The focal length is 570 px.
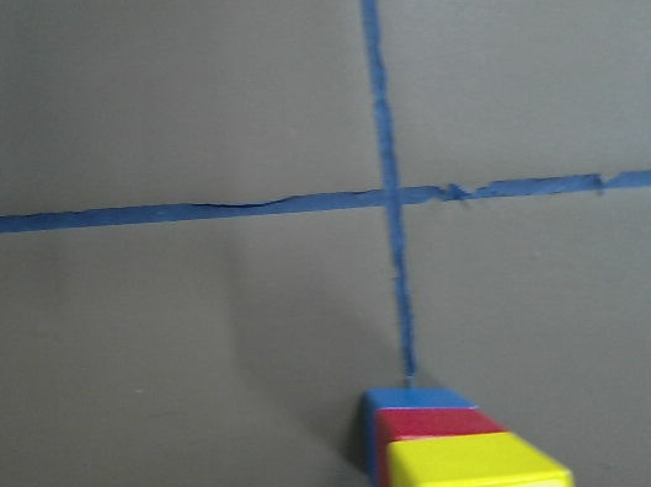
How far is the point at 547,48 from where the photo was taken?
350 mm

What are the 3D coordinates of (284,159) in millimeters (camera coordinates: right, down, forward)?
(-24, -49, 332)

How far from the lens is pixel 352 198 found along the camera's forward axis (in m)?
0.33

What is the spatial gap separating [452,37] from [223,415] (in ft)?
0.85

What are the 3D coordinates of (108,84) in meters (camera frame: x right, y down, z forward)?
(-0.125, -0.092, 0.328)

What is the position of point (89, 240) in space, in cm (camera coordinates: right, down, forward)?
(-13.4, -0.2, 32.0)

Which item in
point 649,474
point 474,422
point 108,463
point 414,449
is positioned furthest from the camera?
point 649,474

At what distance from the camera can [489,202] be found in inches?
13.37

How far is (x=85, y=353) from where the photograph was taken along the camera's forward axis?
0.32m

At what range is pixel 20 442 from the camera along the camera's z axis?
308 mm

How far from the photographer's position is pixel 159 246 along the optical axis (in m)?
0.32

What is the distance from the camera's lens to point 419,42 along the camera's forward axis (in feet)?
1.13

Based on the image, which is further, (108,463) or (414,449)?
(108,463)

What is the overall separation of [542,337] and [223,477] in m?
0.20

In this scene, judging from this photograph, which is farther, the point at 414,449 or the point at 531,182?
the point at 531,182

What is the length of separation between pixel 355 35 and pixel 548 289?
188 millimetres

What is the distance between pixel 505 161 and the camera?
0.34 metres

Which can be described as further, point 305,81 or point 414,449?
point 305,81

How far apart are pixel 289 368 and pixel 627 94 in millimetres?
260

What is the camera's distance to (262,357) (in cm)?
32.2

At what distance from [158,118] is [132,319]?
116mm

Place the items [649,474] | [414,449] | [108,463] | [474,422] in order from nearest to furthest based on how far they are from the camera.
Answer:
[414,449], [474,422], [108,463], [649,474]

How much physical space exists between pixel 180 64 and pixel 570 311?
0.27 m
